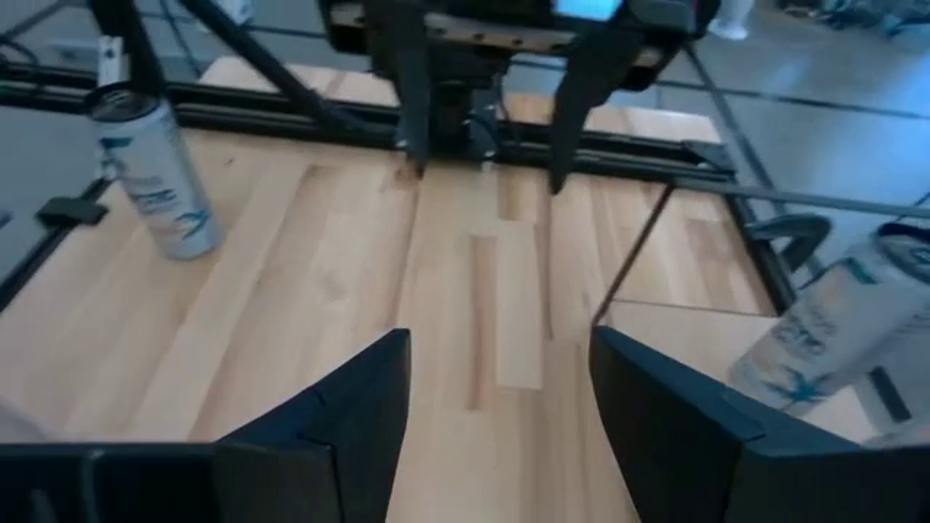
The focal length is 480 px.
**Question:** How long is the can at (147, 160) at its longest point in mm? Roughly is fine. Leave out the unit.
**Answer:** 158

**Question:** For this image, determine the depth of the can at (147, 160). Give it in mm. Roughly is fine. Leave out the unit.
**Answer:** 368

